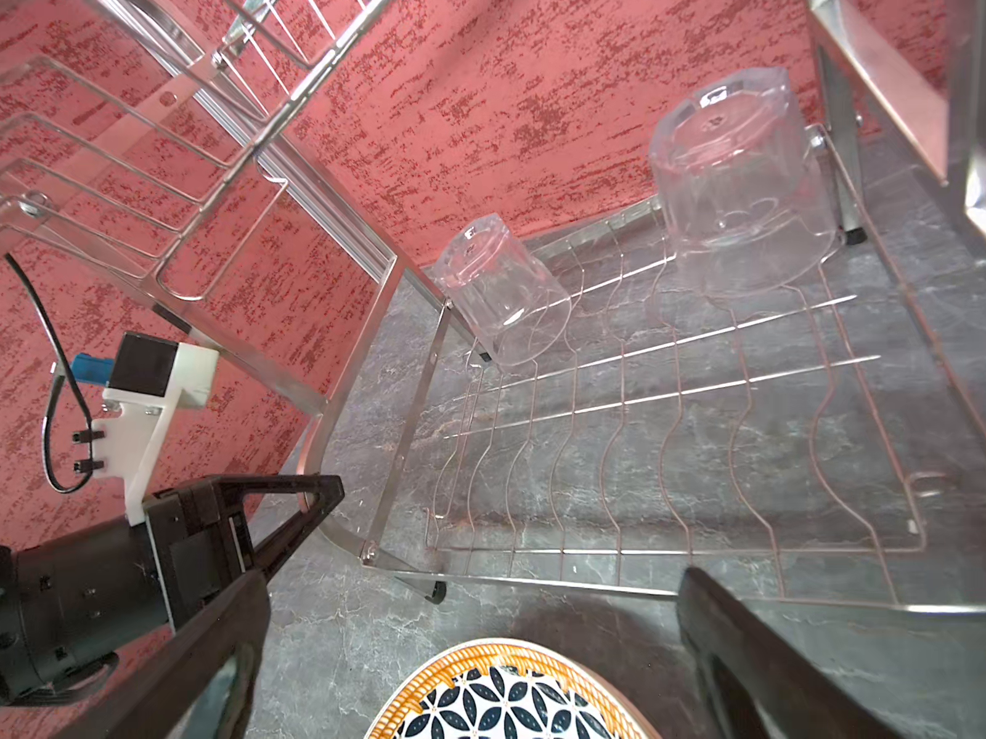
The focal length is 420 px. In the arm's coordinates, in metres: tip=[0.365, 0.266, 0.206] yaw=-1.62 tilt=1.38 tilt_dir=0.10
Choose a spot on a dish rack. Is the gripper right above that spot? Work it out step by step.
Dish rack: pixel (545, 486)
Going straight down, the gripper lands at: (713, 735)
Offset right in the picture ≈ -0.061 m
Offset up in the picture ≈ 0.148 m
Picture right, in the arm's axes = (cos(yaw), sin(yaw)) = (cos(-1.62), sin(-1.62)) = (-0.049, -0.999)
Picture up, in the arm's axes = (-sin(yaw), cos(yaw)) = (0.999, -0.049)
Move = offset right · picture right + offset up · picture up = -0.061 · (-0.049, -0.999) + 0.148 · (0.999, -0.049) = (0.151, 0.054) m
Goal = tip + move = (0.365, 0.266) + (0.151, 0.054) = (0.516, 0.320) m
Distance to move = √(0.151² + 0.054²) = 0.160 m
Lined up (within 0.02 m)? 0.160 ≥ 0.02, so no
